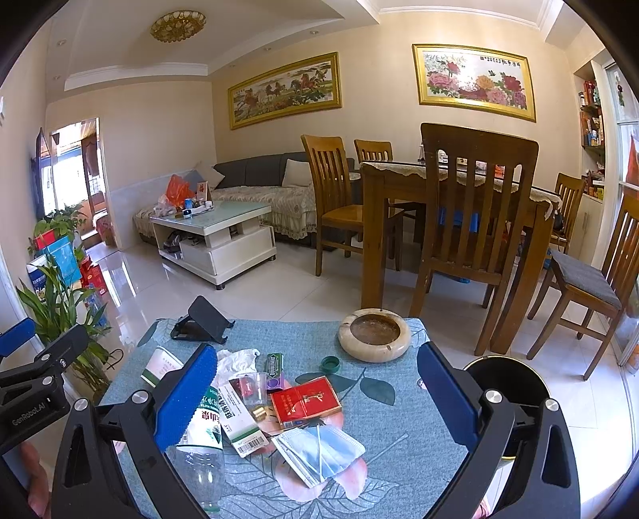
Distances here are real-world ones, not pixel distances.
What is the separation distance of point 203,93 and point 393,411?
439.6 centimetres

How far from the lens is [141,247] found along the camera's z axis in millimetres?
2564

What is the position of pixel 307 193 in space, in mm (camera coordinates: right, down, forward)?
(-62, -626, 1820)

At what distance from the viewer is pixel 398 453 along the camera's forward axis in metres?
0.25

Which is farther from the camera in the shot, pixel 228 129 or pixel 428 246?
pixel 228 129

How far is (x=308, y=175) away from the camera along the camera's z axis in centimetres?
233.9

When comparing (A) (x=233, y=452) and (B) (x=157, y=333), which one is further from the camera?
(B) (x=157, y=333)

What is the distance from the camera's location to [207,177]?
3.19 m

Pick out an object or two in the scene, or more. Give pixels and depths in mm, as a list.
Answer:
- black phone stand (204, 321): 442 mm
- green bottle cap (330, 363): 405 mm
- face mask (320, 449): 243 mm
- red cigarette pack (306, 403): 318 mm
- stone ashtray (374, 334): 452 mm
- black round bin (505, 383): 383 mm

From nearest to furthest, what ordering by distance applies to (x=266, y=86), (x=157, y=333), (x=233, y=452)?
(x=233, y=452) → (x=157, y=333) → (x=266, y=86)

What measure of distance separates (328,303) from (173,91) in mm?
3735

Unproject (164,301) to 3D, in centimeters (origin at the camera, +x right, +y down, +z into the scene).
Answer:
(-104.1, 18.7, 145.2)

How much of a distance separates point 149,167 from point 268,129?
173.9 centimetres

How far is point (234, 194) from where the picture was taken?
8.146ft

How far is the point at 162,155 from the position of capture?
269.2 centimetres

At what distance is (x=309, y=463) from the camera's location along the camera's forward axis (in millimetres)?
230

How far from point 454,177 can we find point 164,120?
371.4cm

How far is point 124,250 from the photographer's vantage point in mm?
2567
